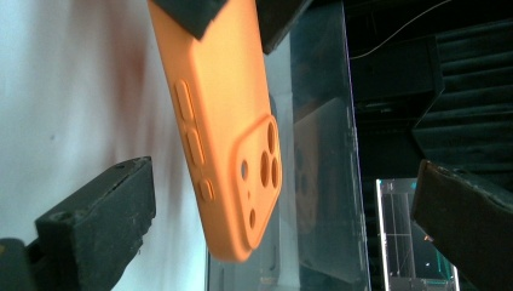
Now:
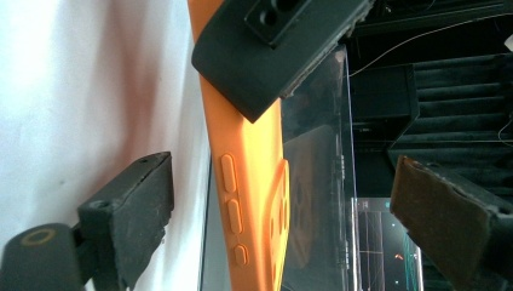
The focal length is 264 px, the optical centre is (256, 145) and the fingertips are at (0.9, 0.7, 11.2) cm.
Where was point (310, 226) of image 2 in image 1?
[315, 192]
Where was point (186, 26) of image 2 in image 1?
out of view
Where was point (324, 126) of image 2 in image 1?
[334, 100]
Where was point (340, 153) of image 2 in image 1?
[352, 125]
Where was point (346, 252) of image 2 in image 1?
[363, 225]
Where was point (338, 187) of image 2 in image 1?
[351, 160]
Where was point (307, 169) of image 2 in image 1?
[312, 138]
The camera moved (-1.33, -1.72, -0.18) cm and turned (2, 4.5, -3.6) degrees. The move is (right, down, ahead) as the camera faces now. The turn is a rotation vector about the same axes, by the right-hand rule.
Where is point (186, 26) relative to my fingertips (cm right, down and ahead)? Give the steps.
Match in image 1: out of view, so can't triangulate
Depth by eye ≈ 17.0 cm
Right of the camera = (x - centre x) · depth / focal length = (186 - 256) · 17.0 / 264 = -4.5 cm
Down from the camera = (y - centre y) · depth / focal length = (26 - 145) · 17.0 / 264 = -7.7 cm
From the fingertips = (right, down, depth) - fingertips = (-4.5, -7.7, 17.0) - (0.9, 0.7, 11.2) = (-5.4, -8.4, 5.8) cm
If I closed now, would that point be between the fingertips? no
